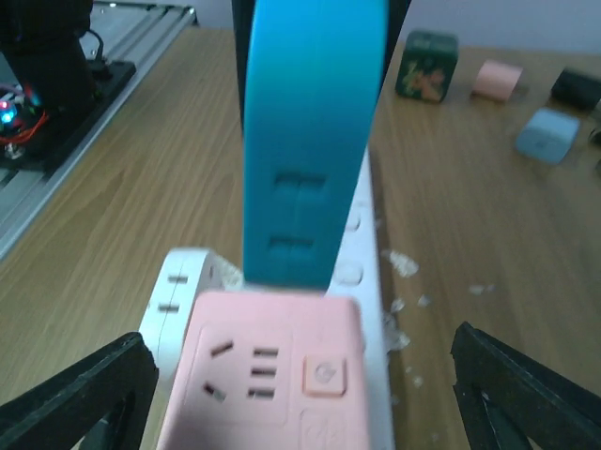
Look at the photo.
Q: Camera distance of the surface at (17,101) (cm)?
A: The camera is 35.4 cm from the surface at (17,101).
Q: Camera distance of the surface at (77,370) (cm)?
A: The camera is 7.4 cm from the surface at (77,370).
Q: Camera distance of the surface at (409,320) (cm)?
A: The camera is 22.8 cm from the surface at (409,320).
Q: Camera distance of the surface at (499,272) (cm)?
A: The camera is 25.6 cm from the surface at (499,272).
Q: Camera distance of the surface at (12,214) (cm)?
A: The camera is 27.4 cm from the surface at (12,214).
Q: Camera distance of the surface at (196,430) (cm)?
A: The camera is 10.0 cm from the surface at (196,430).
